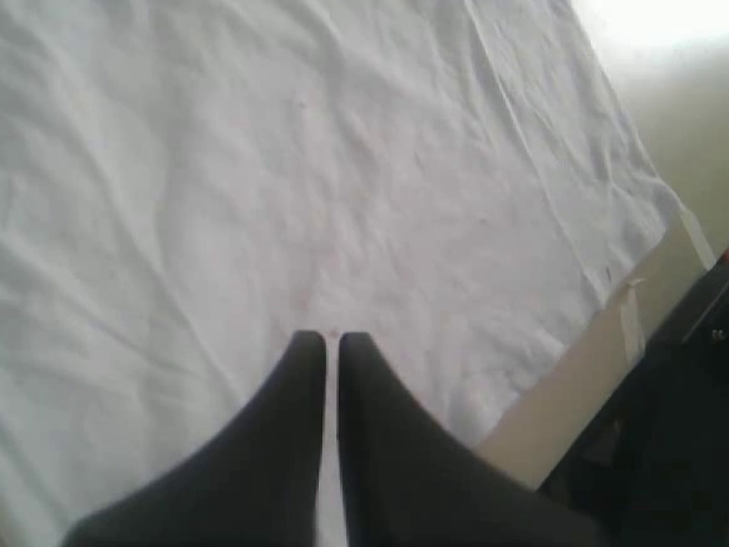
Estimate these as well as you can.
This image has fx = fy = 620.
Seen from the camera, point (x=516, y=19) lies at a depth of 40 cm.
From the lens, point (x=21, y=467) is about 22 cm away.
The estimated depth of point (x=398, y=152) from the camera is 33 cm.
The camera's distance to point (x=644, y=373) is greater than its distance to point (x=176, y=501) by 35 cm.
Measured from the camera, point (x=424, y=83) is 35 cm away.
